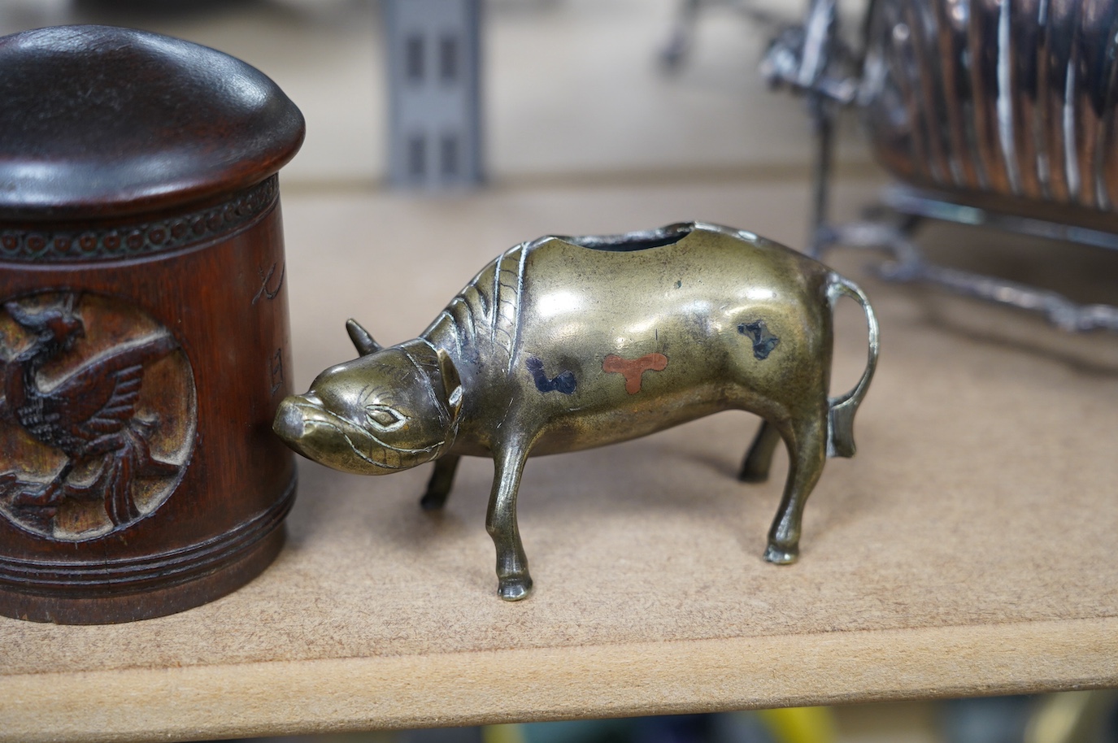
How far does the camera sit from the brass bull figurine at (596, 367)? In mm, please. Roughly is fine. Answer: 494 mm.
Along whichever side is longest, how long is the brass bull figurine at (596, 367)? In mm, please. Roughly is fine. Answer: 158 mm.
